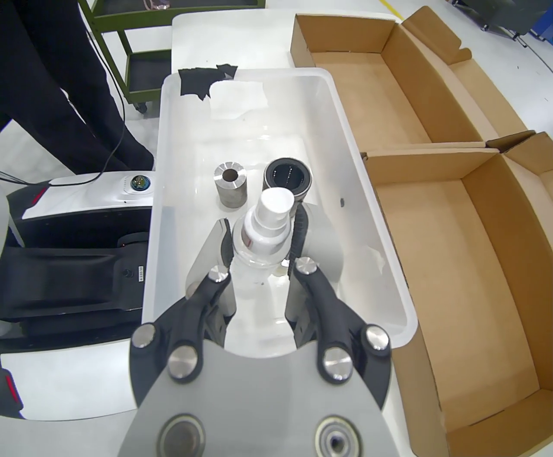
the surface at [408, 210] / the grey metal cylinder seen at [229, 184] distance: 251 millimetres.
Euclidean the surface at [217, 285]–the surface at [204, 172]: 247 millimetres.
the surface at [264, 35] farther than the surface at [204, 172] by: 136 millimetres.
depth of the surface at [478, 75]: 425 millimetres.
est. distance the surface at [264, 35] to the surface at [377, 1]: 2989 millimetres.
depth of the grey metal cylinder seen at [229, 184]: 236 millimetres.
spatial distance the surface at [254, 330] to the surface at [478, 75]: 713 millimetres.
